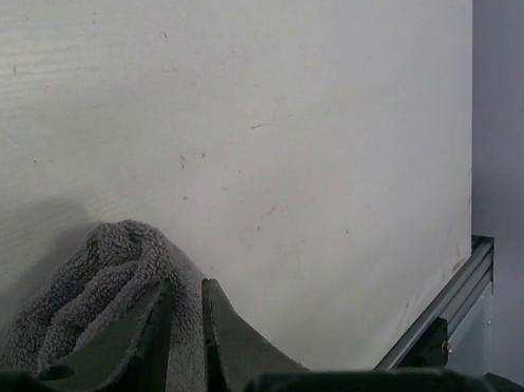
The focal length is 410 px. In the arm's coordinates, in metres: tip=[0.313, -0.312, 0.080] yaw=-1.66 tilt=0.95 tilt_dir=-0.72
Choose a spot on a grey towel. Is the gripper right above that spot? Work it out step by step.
Grey towel: at (127, 255)
Where the gripper would land: (131, 263)
Gap right in the picture ≈ 0.002 m
Gap up in the picture ≈ 0.002 m
Picture right, in the arm's axes = (cos(yaw), sin(yaw)) = (cos(-1.66), sin(-1.66)) = (-0.089, -0.996)
Picture up, in the arm's axes = (-sin(yaw), cos(yaw)) = (0.996, -0.089)
Move = gap right × picture right + gap up × picture up = 0.002 × (-0.089, -0.996) + 0.002 × (0.996, -0.089) = (0.002, -0.002) m
New position = tip + move = (0.313, -0.312) + (0.002, -0.002) = (0.315, -0.314) m
Length of the move = √(0.002² + (-0.002)²) = 0.003 m
Lined up (within 0.02 m)? 0.003 < 0.02, so yes
